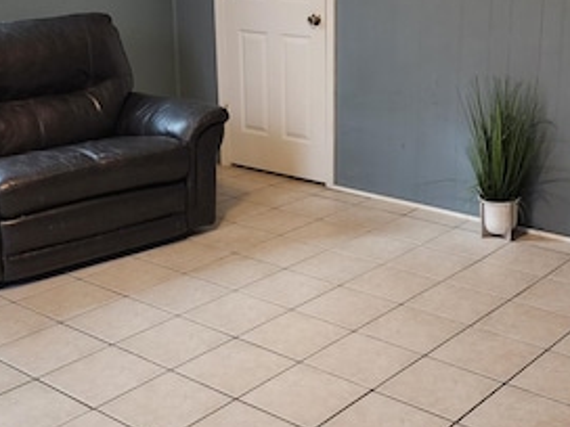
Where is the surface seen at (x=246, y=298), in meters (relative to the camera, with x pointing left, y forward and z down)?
(0.15, 3.41, 0.32)

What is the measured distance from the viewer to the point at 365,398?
2667mm

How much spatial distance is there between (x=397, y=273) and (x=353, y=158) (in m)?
1.16

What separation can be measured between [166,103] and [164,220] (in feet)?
1.95

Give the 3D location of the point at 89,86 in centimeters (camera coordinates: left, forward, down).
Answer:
(96, 428, -62)

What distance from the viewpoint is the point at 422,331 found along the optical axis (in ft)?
10.2

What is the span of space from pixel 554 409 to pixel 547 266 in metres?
1.18

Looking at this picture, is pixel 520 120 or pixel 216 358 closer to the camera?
pixel 216 358

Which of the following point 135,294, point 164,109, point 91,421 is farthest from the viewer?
point 164,109

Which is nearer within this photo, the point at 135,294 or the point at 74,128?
the point at 135,294

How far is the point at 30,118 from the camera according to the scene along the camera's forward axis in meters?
3.99

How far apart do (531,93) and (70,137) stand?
2.13 metres

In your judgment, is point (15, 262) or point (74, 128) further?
point (74, 128)

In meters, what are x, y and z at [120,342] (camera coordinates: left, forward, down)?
(0.57, 3.07, 0.44)

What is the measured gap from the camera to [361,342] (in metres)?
3.03

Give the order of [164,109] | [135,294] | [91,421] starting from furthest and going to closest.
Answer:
[164,109] → [135,294] → [91,421]

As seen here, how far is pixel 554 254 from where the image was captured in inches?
149

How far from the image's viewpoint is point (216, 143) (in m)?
4.03

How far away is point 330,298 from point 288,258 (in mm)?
466

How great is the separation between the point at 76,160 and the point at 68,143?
1.70 ft

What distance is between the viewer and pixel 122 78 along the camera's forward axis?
14.3 feet

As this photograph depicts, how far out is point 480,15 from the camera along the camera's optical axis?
3.94 m

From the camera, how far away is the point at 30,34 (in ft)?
13.3
